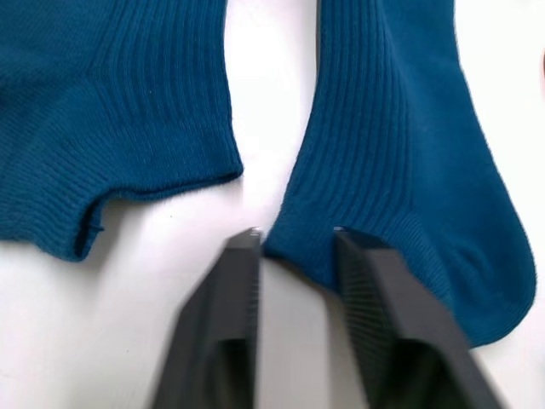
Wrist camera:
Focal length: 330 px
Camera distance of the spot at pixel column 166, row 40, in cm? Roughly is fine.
11 centimeters
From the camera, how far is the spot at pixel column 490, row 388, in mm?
53 millimeters
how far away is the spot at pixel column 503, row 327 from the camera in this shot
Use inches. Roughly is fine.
4 inches
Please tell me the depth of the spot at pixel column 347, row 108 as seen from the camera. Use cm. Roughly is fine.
11 centimeters
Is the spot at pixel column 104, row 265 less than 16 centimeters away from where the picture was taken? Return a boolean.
true
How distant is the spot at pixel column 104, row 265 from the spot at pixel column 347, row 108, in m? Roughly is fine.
0.09 meters
